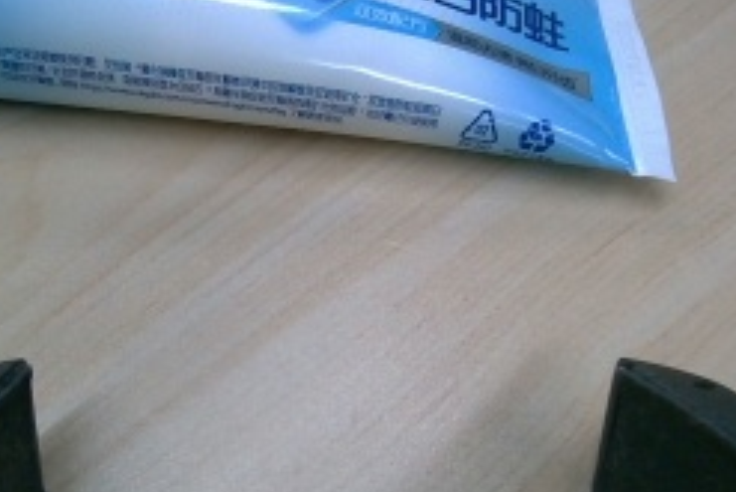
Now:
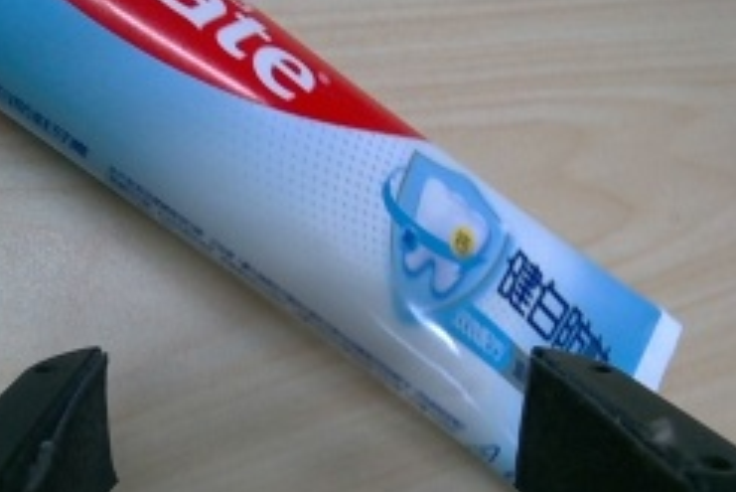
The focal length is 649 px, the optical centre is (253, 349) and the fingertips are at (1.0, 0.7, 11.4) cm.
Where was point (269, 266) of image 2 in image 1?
[163, 55]
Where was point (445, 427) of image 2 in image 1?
[427, 130]
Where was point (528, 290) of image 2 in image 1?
out of view
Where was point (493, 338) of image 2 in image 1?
[407, 17]
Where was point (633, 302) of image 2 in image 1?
out of view
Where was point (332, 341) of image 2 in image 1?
[262, 101]
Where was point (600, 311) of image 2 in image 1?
out of view
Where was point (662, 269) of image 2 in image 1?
out of view
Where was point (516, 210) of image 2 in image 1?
out of view
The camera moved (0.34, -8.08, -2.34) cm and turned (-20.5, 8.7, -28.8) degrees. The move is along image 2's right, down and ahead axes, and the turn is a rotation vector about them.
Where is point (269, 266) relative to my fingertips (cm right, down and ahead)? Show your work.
In image 1: (163, 55)
Lens distortion: small
Corrected for the turn = (163, 55) rotated by (20.5, -8.7, 28.8) degrees = (295, -336)
Shift in y = -336 − 266 = -602 px
Pixels from centre = -336 − 349 = -685 px
Depth = (focal length × move down − pixels from centre × move ahead) / shift = (649 × (-8.08) − (-685) × (-2.34)) / (-602) = (-5243.92 − 1602.9) / (-602) = -6846.82 / (-602) = 11.4 cm
Right of the camera = (x − centre x) × depth / focal length = (269 − 253) × 11.4 / 649 = 0.3 cm
Down from the camera = (y − centre y) × depth / focal length = (266 − 349) × 11.4 / 649 = -1.5 cm
From the fingertips = (right, down, depth) − fingertips = (0.3, -1.5, 11.4) − (1.0, 0.7, 11.4) = (-0.7, -2.2, 0.0) cm
Is that point where the fingertips would close? no
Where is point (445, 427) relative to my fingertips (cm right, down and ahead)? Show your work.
In image 1: (427, 130)
Lens distortion: small
Corrected for the turn = (427, 130) rotated by (20.5, -8.7, 28.8) degrees = (505, -37)
Shift in y = -37 − 427 = -464 px
Pixels from centre = -37 − 349 = -386 px
Depth = (focal length × move down − pixels from centre × move ahead) / shift = (649 × (-8.08) − (-386) × (-2.34)) / (-464) = (-5243.92 − 903.24) / (-464) = -6147.16 / (-464) = 13.2 cm
Right of the camera = (x − centre x) × depth / focal length = (445 − 253) × 13.2 / 649 = 3.9 cm
Down from the camera = (y − centre y) × depth / focal length = (427 − 349) × 13.2 / 649 = 1.6 cm
From the fingertips = (right, down, depth) − fingertips = (3.9, 1.6, 13.2) − (1.0, 0.7, 11.4) = (2.9, 0.9, 1.8) cm
Is that point where the fingertips would close? no
